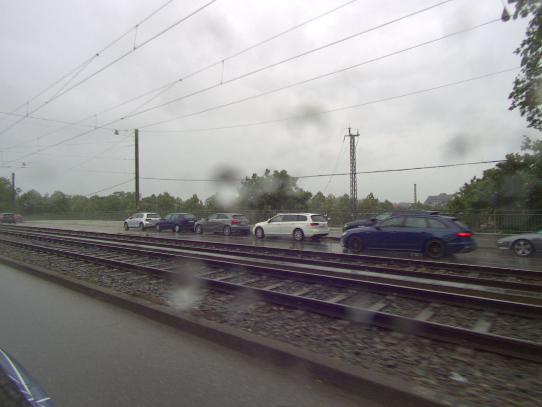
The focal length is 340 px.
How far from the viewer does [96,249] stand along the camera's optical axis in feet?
41.4

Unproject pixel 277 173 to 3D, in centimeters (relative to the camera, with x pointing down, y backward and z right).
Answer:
(-323, -3757, 74)

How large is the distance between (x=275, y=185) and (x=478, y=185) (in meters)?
18.7

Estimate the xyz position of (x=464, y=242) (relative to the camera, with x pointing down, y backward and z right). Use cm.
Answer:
(115, -1012, 593)

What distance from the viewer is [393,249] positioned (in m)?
11.5

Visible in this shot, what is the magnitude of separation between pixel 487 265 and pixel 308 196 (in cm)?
2646

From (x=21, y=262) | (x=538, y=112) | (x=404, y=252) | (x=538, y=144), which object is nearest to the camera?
(x=21, y=262)

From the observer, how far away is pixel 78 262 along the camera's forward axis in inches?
364

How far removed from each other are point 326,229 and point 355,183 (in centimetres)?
2432

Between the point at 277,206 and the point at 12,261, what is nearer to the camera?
the point at 12,261

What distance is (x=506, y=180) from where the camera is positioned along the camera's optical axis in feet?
59.1

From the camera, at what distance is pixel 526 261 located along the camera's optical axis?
37.4ft

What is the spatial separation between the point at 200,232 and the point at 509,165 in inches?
749

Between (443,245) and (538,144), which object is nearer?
(443,245)

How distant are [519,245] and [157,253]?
40.4 feet

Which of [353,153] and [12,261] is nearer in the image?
[12,261]

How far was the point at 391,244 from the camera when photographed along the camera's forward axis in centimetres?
1159

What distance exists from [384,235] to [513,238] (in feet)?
15.2

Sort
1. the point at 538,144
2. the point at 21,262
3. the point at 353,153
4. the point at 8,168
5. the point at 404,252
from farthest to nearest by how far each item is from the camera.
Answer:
1. the point at 353,153
2. the point at 8,168
3. the point at 538,144
4. the point at 404,252
5. the point at 21,262

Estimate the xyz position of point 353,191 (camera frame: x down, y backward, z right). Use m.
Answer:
(-1.40, -41.45, 10.29)

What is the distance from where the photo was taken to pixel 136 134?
1708 inches

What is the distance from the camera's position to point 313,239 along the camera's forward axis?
18907 millimetres

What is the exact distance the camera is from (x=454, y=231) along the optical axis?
405 inches
